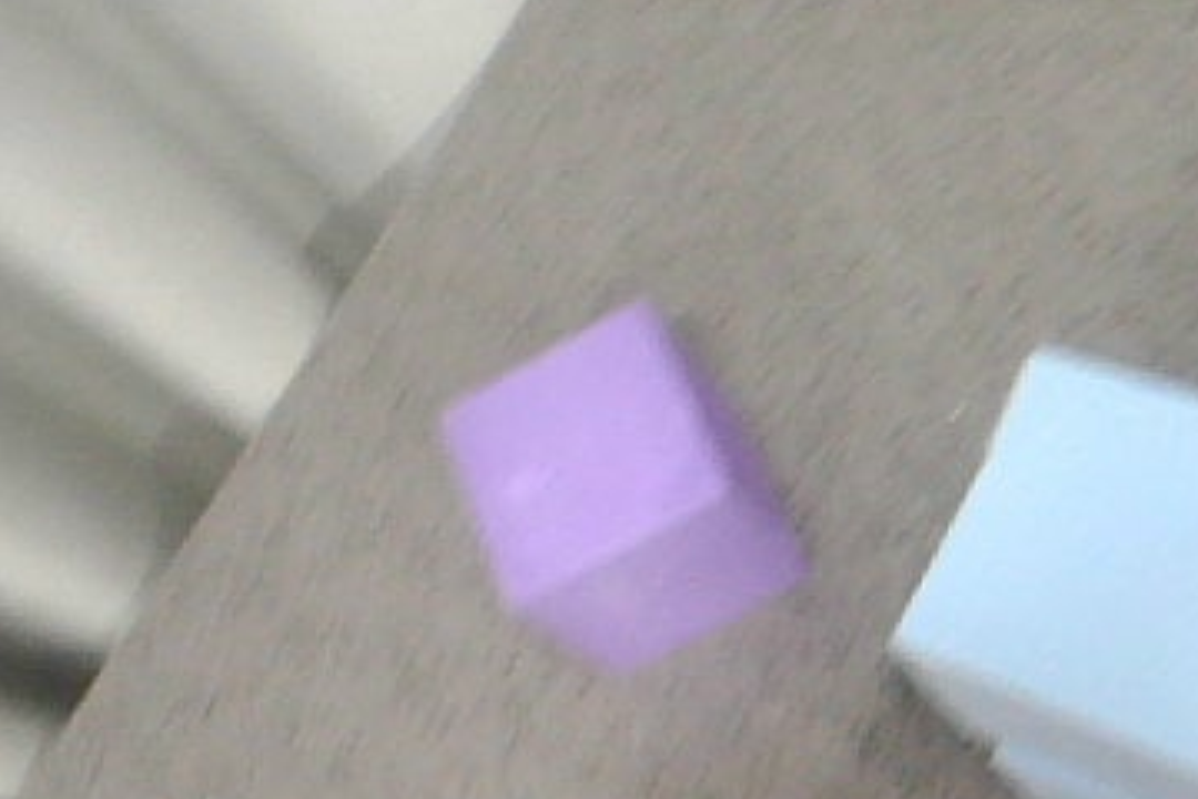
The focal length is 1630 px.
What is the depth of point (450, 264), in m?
0.488
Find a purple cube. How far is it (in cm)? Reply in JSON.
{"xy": [633, 527], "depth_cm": 36.6}
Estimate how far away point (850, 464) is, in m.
0.420
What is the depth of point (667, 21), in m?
0.491
